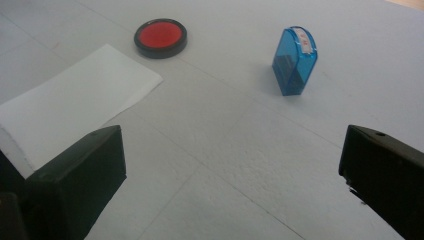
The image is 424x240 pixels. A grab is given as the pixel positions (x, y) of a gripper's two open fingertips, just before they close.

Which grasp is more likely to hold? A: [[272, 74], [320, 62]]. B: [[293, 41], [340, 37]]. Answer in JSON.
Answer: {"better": "A", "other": "finger_hits_object"}

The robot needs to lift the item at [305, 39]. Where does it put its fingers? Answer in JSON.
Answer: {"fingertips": [[271, 41], [314, 85]]}

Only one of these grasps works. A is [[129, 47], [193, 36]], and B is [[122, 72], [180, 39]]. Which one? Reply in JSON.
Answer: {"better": "A", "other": "finger_hits_object"}

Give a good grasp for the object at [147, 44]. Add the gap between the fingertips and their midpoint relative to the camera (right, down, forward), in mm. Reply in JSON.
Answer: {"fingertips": [[127, 47], [194, 34]], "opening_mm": 90, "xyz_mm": [-67, -106, 291]}

